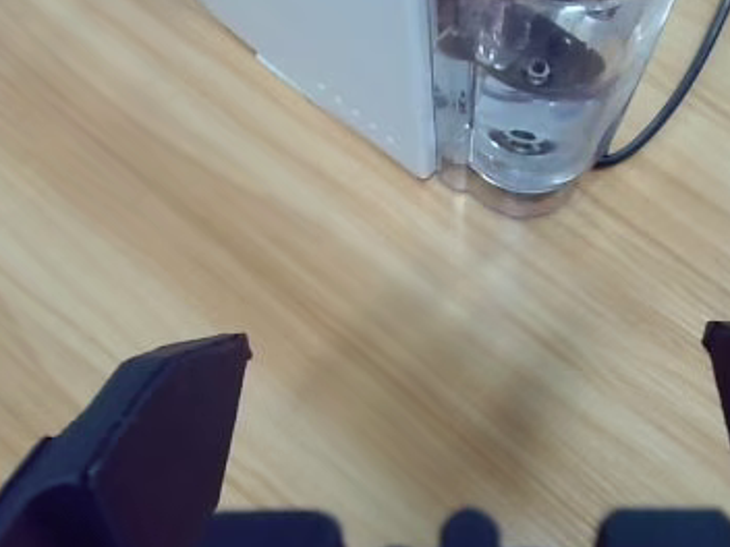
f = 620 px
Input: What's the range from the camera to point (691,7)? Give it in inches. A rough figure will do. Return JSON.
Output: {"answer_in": 14}
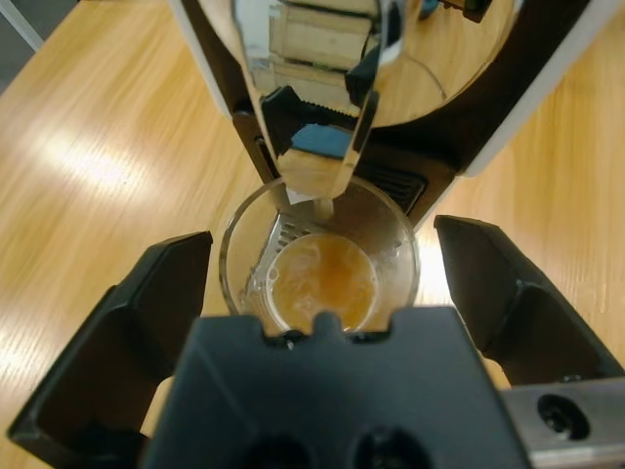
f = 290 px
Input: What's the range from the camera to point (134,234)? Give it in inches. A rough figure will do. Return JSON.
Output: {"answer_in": 9}
